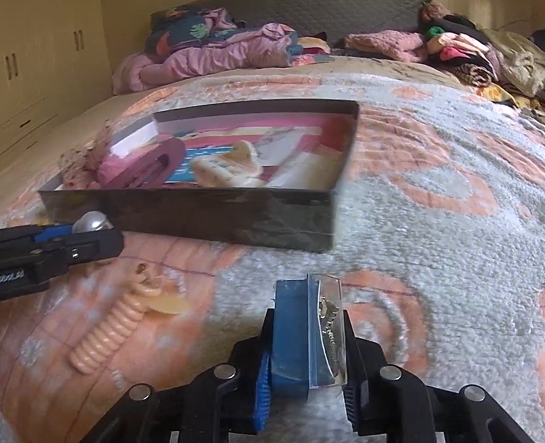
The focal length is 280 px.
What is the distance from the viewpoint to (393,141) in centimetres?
27.9

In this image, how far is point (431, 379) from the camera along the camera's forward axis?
8.9 centimetres

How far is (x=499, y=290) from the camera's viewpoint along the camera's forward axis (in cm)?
11.3

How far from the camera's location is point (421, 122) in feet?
1.110

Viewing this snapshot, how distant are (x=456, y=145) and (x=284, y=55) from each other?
3.367 feet

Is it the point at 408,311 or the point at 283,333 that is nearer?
the point at 283,333

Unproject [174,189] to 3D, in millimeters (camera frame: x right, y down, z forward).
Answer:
(-58, -20, 159)

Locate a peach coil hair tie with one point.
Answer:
(112, 338)

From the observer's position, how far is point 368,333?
0.375ft

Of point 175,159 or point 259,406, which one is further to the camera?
point 175,159

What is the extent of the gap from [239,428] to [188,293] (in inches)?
3.94

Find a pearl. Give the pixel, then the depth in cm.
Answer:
(91, 223), 16.3 cm

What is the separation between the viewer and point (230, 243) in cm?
17.4

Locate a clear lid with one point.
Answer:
(330, 336)

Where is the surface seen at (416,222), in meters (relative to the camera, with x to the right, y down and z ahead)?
(0.092, -0.001, 0.164)

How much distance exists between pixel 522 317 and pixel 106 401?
0.218m

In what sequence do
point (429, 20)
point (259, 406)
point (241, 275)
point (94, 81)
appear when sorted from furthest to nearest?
point (94, 81), point (429, 20), point (241, 275), point (259, 406)

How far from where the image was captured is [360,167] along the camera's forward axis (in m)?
0.234

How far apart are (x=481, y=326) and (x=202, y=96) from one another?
2.281 feet

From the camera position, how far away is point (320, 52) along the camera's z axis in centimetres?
147.4
